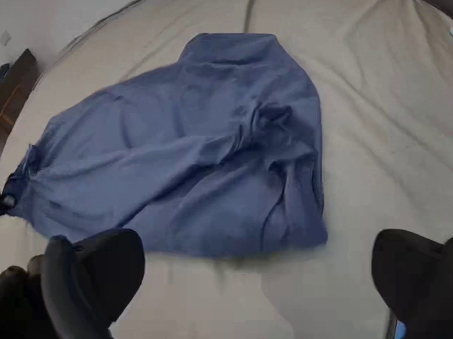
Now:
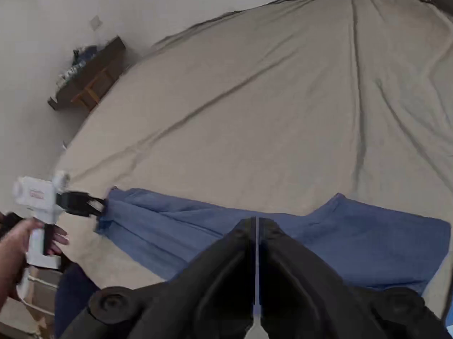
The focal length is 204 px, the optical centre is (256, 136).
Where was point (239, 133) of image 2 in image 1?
[101, 152]
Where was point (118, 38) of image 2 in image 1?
[27, 51]
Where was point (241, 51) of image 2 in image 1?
[126, 44]
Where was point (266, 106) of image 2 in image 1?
[130, 111]
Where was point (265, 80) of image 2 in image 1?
[136, 77]
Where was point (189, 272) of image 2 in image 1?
on the gripper
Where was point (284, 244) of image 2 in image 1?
on the gripper
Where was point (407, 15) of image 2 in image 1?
out of view
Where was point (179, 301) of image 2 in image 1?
on the gripper
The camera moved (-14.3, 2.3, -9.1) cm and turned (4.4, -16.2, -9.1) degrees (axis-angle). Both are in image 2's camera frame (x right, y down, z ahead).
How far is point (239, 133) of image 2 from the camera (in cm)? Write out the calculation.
Match in image 1: (101, 152)
Lens distortion: too large to triangulate
Depth by eye ≈ 43.8 cm
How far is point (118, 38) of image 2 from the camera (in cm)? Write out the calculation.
Match in image 1: (27, 51)
Lens distortion: too large to triangulate
Depth by eye ≈ 141.1 cm
